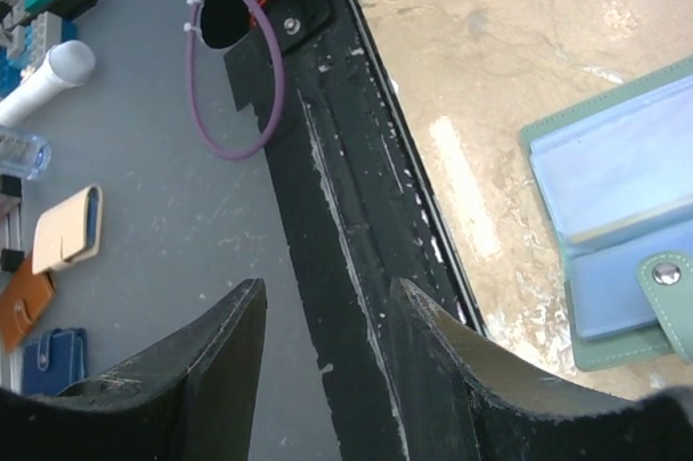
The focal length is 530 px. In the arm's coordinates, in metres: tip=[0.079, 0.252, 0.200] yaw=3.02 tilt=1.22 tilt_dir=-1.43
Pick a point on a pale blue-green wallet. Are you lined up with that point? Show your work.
Pale blue-green wallet: at (640, 165)
Where the gripper would land if lowered vertically: (519, 327)
Error right in the image ≈ 0.073 m
Error up in the image ≈ 0.077 m
Image right, in the arm's axes = (cos(yaw), sin(yaw)) = (cos(3.02), sin(3.02)) = (-0.993, 0.121)
Image up, in the arm's axes = (-sin(yaw), cos(yaw)) = (-0.121, -0.993)
Move = error right · image right + error up · image up = 0.073 · (-0.993, 0.121) + 0.077 · (-0.121, -0.993) = (-0.082, -0.068) m
Goal = tip + move = (0.079, 0.252) + (-0.082, -0.068) = (-0.003, 0.184) m
Distance to move = √((-0.082)² + (-0.068)²) = 0.107 m
Lined up (within 0.02 m)? 0.107 ≥ 0.02, so no
